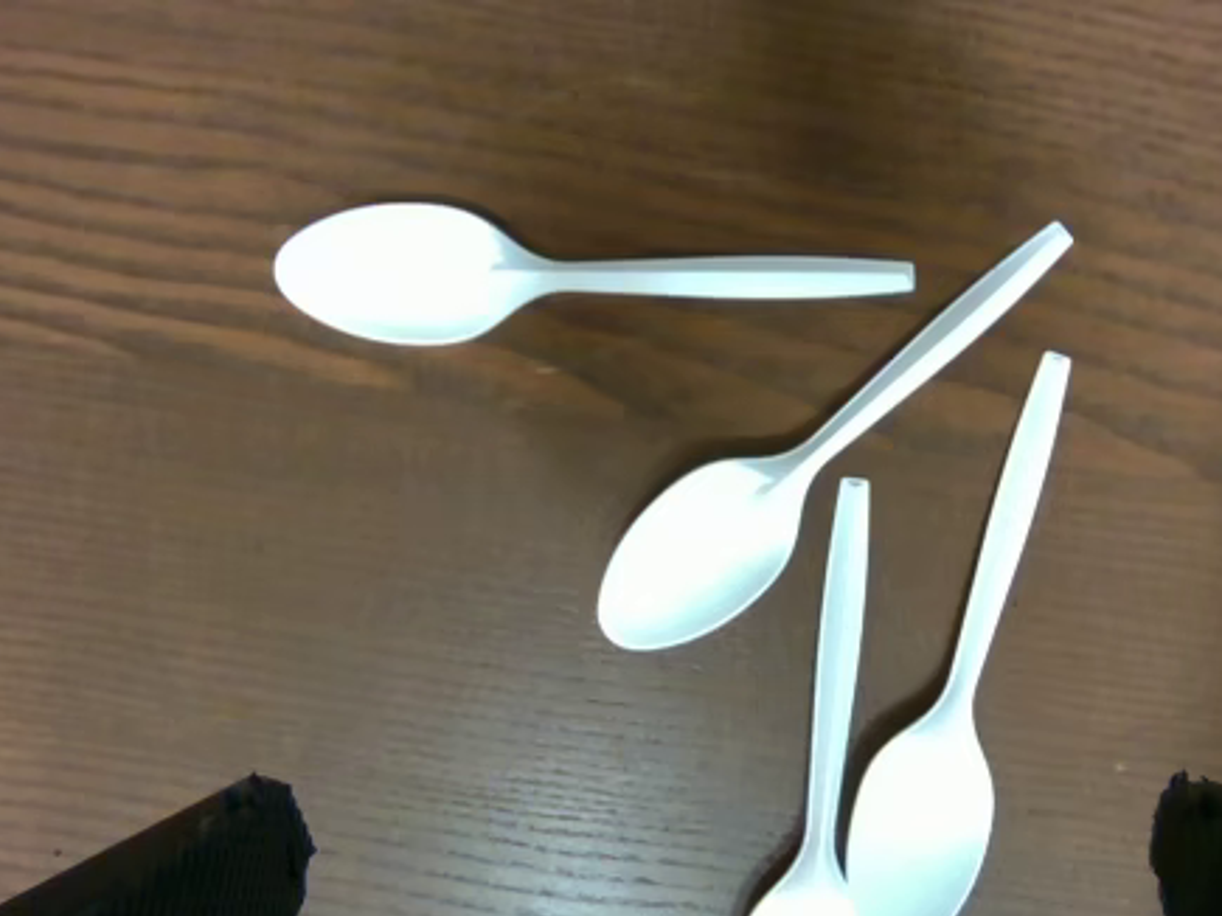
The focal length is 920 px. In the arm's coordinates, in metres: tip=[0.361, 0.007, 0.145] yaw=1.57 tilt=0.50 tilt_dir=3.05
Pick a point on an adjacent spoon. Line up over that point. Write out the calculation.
Adjacent spoon: at (922, 816)
Spot straight below the gripper: (688, 656)
Gap right in the picture ≈ 0.064 m
Gap up in the picture ≈ -0.042 m
Picture right, in the arm's axes = (cos(yaw), sin(yaw)) = (cos(1.57), sin(1.57)) = (0.001, 1.000)
Picture up, in the arm's axes = (-sin(yaw), cos(yaw)) = (-1.000, 0.001)
Move = gap right × picture right + gap up × picture up = 0.064 × (0.001, 1.000) + (-0.042) × (-1.000, 0.001) = (0.042, 0.064) m
Goal = tip + move = (0.361, 0.007) + (0.042, 0.064) = (0.403, 0.071) m
Length of the move = √(0.042² + 0.064²) = 0.077 m
Lined up to begin with (within 0.02 m)? 0.077 ≥ 0.02, so no
